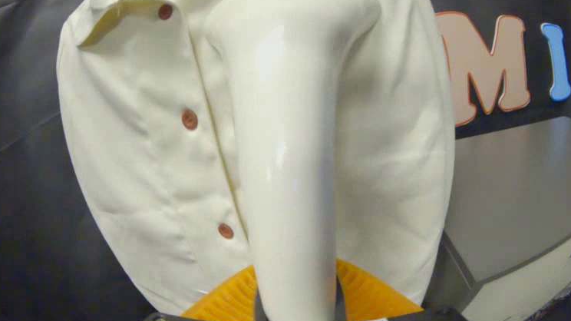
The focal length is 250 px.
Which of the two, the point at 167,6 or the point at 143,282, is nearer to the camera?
the point at 167,6

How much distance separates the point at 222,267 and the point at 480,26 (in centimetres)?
68.9

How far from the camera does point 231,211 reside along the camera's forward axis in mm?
173

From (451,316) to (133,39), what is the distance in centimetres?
26.5

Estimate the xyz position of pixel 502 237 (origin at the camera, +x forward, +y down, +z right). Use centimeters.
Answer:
(15.2, 8.1, 19.3)

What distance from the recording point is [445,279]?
0.18 metres

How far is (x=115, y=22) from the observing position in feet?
0.47

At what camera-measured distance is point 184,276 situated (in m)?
0.22

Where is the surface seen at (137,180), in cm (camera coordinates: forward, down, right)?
(18.9, 1.9, -12.7)

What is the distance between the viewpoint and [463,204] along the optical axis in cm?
21.4

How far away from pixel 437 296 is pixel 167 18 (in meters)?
0.39

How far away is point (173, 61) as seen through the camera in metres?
0.15

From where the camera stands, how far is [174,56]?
0.15 meters

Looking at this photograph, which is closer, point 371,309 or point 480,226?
point 371,309

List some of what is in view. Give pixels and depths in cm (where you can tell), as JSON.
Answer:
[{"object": "buttons", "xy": [189, 119], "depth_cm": 16.0}, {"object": "steamer", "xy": [288, 163]}, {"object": "shirt", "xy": [143, 133], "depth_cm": 17.4}, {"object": "grey cabinet", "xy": [534, 194]}, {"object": "dark cloth wall", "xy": [4, 179]}]

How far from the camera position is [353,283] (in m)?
0.11

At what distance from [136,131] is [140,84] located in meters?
0.04

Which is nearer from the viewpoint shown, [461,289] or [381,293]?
[381,293]
